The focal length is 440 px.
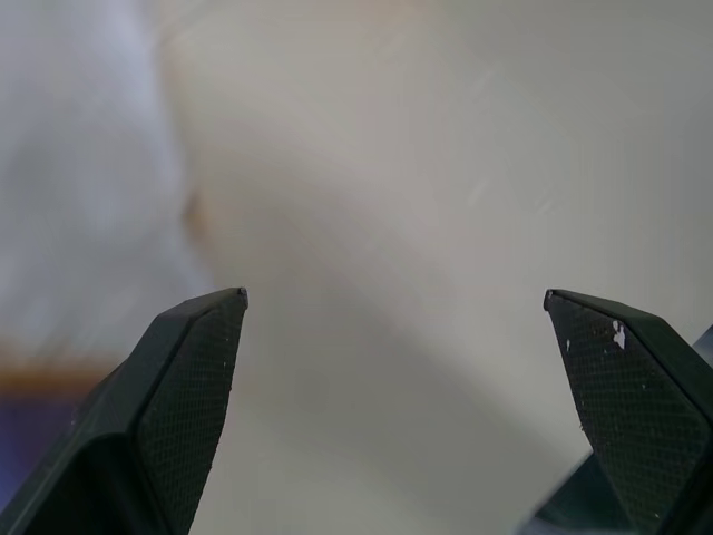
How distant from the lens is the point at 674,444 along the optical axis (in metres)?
0.063

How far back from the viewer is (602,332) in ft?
0.266

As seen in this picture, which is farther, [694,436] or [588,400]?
[588,400]

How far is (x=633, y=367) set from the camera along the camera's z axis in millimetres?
72

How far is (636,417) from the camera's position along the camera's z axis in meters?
0.071

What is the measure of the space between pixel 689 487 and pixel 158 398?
0.248ft

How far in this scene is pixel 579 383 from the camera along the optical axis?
0.295 ft

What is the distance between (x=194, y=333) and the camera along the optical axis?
2.92 inches

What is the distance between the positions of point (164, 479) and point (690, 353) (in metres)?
0.082

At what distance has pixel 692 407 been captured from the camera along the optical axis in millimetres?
60

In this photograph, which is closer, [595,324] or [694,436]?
[694,436]

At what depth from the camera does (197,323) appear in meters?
0.076

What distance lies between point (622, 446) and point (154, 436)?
76 mm

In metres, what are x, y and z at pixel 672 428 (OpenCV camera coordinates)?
(0.046, 0.023, 0.063)

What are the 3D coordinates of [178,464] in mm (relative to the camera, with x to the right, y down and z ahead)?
(-27, 30, 67)

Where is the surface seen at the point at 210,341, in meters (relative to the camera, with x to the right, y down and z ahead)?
(-0.027, 0.013, 0.081)

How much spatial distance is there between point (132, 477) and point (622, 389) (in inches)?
3.08

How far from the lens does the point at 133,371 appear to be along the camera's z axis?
0.065m
